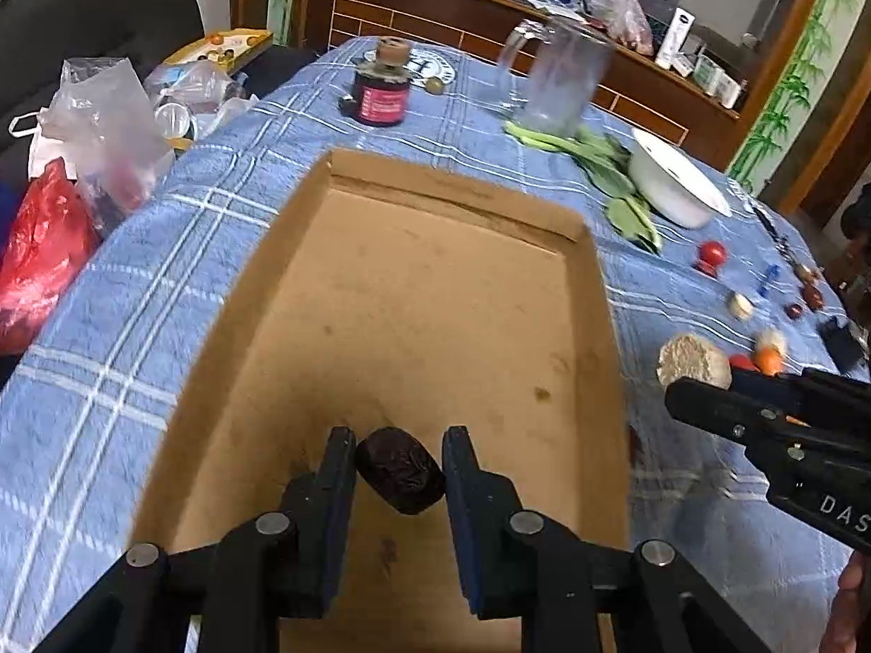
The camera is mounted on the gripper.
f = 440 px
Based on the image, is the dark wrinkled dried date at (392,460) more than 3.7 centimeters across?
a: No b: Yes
a

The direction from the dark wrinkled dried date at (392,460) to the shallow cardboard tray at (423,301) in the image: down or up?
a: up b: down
a

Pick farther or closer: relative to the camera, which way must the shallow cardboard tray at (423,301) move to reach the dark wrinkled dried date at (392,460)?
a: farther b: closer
b

